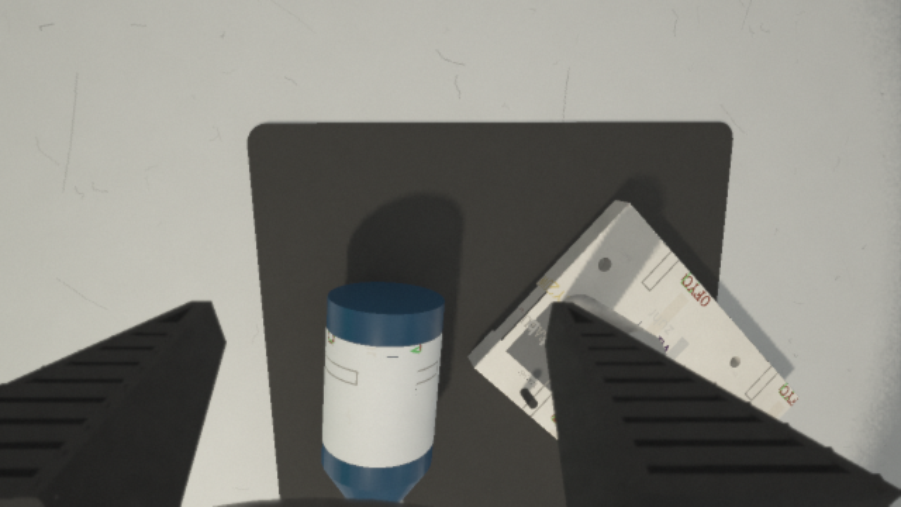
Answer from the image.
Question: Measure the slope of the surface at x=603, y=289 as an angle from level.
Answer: roughly 0 deg

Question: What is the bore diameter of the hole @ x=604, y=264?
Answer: roughly 0.8 centimetres

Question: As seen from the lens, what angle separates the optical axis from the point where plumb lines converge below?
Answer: roughly 16 deg

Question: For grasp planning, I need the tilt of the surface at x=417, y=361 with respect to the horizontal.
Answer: roughly 28 deg

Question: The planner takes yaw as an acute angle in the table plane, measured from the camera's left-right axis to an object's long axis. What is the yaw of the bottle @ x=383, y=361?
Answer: roughly 85 deg

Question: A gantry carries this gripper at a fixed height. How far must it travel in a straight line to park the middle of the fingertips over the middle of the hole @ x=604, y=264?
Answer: roughly 13.6 centimetres

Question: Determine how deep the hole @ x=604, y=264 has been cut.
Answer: roughly 0.9 centimetres

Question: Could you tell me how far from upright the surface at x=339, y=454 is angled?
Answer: roughly 45 deg

